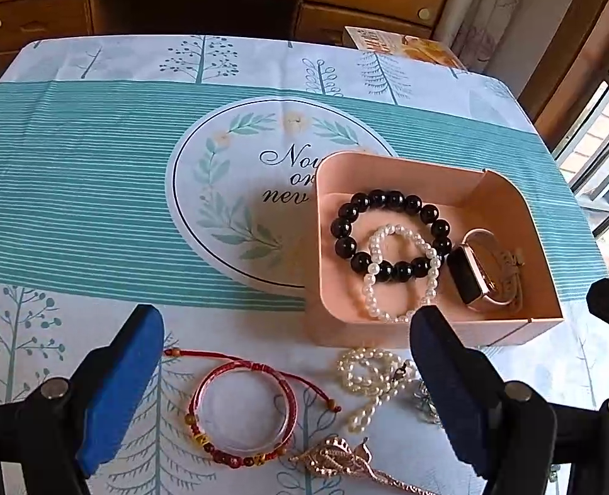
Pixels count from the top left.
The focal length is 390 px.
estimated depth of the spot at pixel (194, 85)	0.347 meters.
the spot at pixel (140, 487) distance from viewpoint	0.172 meters.
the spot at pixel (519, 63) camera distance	0.718 meters.
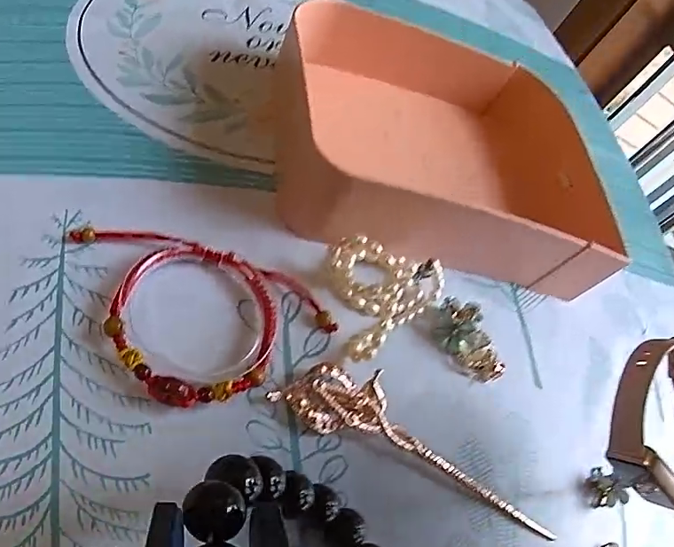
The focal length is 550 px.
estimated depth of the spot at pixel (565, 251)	0.251 meters.
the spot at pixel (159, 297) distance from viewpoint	0.194 meters.
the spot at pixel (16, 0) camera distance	0.249 meters.
